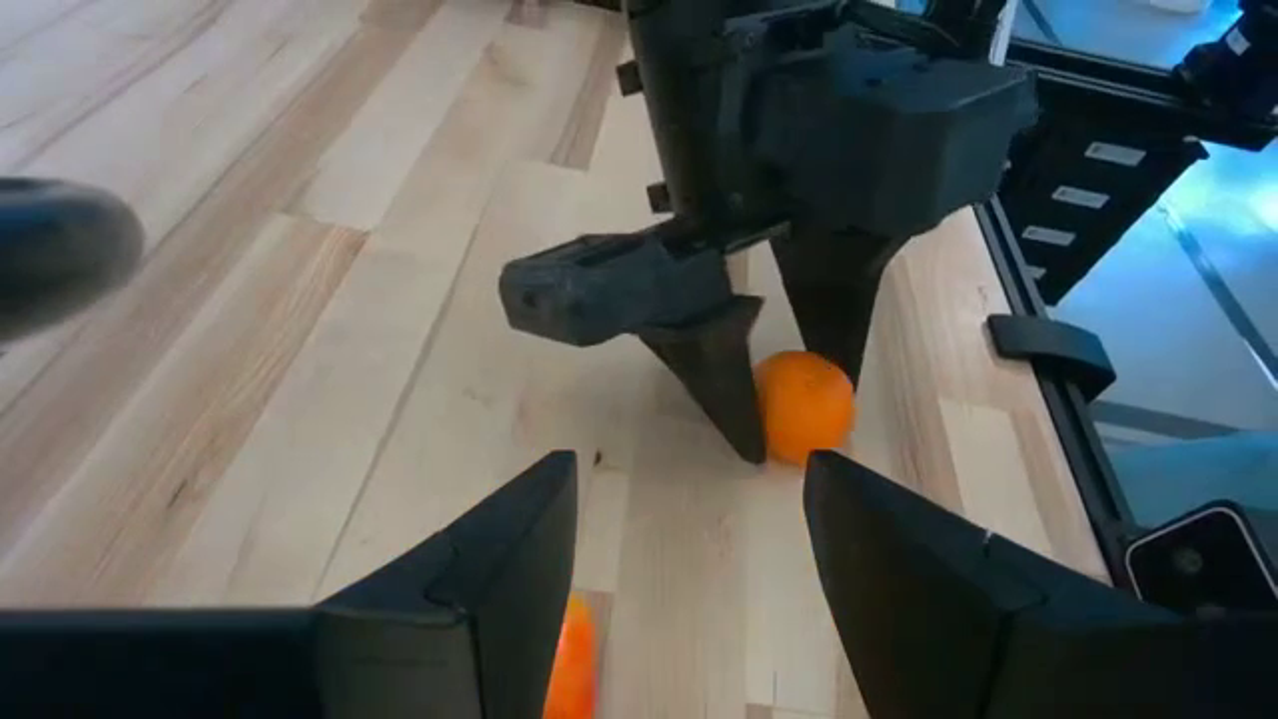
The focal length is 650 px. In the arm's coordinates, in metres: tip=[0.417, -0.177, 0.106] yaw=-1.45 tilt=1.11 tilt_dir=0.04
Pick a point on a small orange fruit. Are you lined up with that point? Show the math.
Small orange fruit: at (805, 386)
Spot straight below the gripper: (614, 694)
Error right in the picture ≈ 0.064 m
Error up in the picture ≈ 0.099 m
Picture right, in the arm's axes = (cos(yaw), sin(yaw)) = (cos(-1.45), sin(-1.45)) = (0.121, -0.993)
Picture up, in the arm's axes = (-sin(yaw), cos(yaw)) = (0.993, 0.121)
Move = error right × picture right + error up × picture up = 0.064 × (0.121, -0.993) + 0.099 × (0.993, 0.121) = (0.106, -0.052) m
Target = tip + move = (0.417, -0.177) + (0.106, -0.052) = (0.523, -0.229) m
Distance to move = √(0.106² + (-0.052)²) = 0.118 m
Lined up (within 0.02 m)? 0.118 ≥ 0.02, so no
